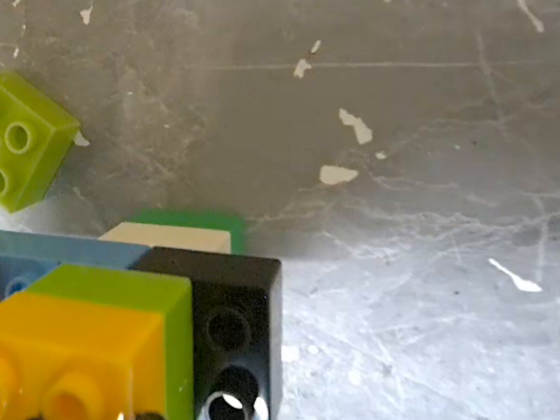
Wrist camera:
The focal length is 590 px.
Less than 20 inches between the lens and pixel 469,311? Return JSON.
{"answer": true}
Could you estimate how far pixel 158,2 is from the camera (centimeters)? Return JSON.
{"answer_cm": 16.2}
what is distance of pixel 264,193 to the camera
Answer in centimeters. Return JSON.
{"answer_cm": 17.2}
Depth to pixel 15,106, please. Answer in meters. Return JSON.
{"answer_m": 0.158}
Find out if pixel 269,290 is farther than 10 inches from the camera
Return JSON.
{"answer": false}
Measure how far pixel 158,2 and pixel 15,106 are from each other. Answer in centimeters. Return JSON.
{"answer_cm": 5.1}
